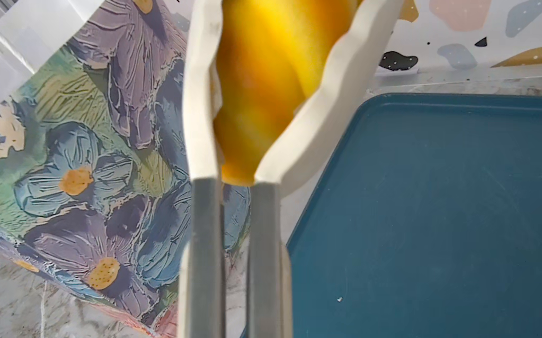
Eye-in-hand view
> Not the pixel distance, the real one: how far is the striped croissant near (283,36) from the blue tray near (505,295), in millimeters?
275
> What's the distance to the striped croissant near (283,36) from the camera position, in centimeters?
10.7
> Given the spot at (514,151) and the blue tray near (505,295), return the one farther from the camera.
spot at (514,151)
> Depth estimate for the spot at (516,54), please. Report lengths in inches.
17.8
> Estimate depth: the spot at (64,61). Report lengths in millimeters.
191
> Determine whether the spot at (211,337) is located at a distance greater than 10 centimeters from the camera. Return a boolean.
false
